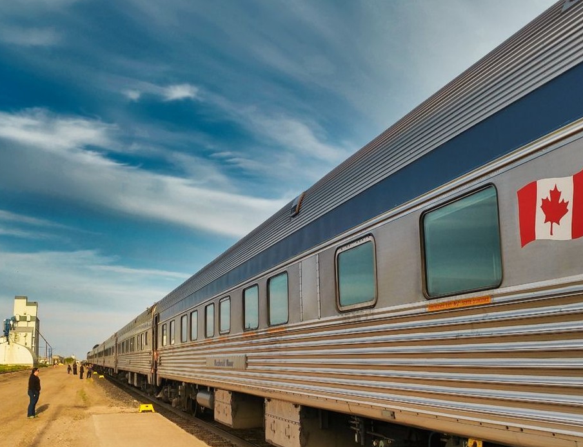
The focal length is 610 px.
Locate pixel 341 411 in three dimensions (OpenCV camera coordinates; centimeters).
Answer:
(49, 185, 601)

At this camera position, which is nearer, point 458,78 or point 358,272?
point 458,78

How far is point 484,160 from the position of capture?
169 inches

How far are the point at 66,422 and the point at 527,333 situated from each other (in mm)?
14566

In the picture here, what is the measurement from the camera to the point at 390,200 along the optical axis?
551 cm

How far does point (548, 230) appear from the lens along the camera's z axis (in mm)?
3648

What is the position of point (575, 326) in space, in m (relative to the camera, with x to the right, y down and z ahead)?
(1.54, 0.56, 3.38)

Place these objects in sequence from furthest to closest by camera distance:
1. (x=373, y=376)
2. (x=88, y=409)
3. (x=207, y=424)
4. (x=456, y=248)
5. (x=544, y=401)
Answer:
(x=88, y=409) → (x=207, y=424) → (x=373, y=376) → (x=456, y=248) → (x=544, y=401)

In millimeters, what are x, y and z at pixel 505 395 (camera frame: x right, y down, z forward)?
(1323, 1060, 3819)

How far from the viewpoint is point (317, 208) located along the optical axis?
23.8 feet

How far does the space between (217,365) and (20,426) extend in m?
7.55

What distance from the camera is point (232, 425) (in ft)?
33.7

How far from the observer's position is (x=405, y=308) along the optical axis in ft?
16.4

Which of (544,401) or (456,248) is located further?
(456,248)

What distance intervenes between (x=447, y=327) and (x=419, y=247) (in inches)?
28.8

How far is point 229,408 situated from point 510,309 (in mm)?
7468

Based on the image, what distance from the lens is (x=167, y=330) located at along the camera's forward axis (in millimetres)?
17458

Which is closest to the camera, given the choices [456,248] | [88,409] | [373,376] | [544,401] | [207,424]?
[544,401]

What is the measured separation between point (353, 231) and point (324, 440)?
288cm

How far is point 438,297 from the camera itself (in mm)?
4606

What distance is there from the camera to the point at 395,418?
16.5 ft

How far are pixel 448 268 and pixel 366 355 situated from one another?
4.64 ft
